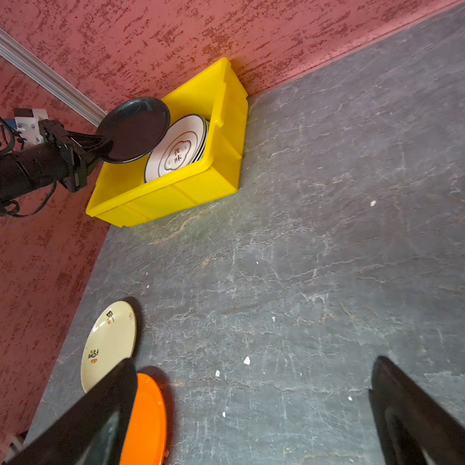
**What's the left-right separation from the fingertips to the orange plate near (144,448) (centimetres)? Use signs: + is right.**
-14.0

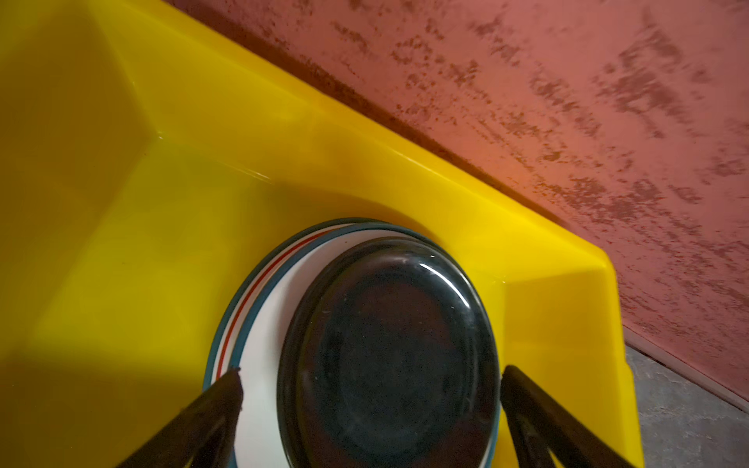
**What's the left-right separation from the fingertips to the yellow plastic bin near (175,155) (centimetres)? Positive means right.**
-13.3

